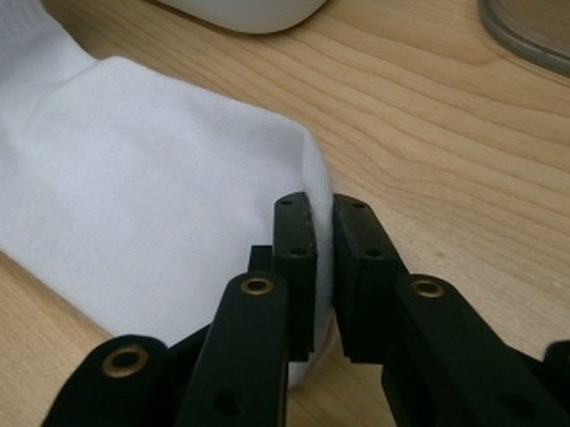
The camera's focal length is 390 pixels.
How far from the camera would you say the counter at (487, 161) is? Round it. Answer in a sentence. Looking through the camera, the counter at (487, 161) is about 13 centimetres away.
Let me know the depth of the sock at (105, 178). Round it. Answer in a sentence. The distance between the lens and the sock at (105, 178) is 12 centimetres.
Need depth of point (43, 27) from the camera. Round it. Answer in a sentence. Seen from the camera, point (43, 27) lies at a depth of 16 centimetres.
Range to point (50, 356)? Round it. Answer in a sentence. From where the picture was taken, point (50, 356) is about 11 centimetres away.
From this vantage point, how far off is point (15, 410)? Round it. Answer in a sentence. Point (15, 410) sits 11 centimetres from the camera.
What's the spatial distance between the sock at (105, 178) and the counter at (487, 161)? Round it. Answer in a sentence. Between the sock at (105, 178) and the counter at (487, 161), the distance is 13 centimetres.
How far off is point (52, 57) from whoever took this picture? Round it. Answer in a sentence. The distance from the camera to point (52, 57) is 16 centimetres.
